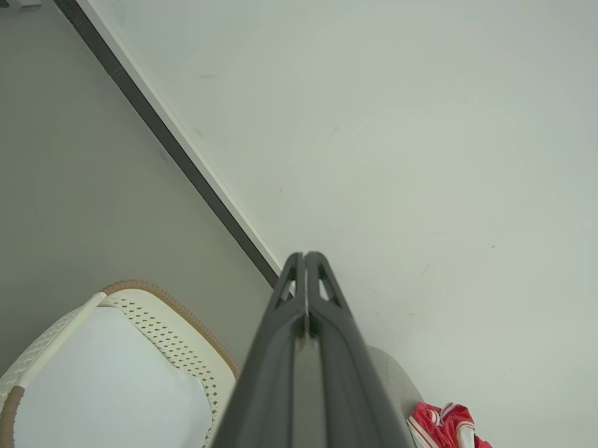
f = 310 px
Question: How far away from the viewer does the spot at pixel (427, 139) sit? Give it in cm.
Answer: Around 60.5 cm.

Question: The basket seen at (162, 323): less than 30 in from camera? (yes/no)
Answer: yes

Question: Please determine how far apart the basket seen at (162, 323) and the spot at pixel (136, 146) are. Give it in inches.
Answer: Approximately 16.0 in.

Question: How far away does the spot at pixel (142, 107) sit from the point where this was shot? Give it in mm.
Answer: 670 mm, roughly.

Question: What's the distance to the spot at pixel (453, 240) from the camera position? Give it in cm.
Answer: Somewhere near 72.2 cm.

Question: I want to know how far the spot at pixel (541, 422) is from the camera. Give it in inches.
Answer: I'd estimate 42.9 in.

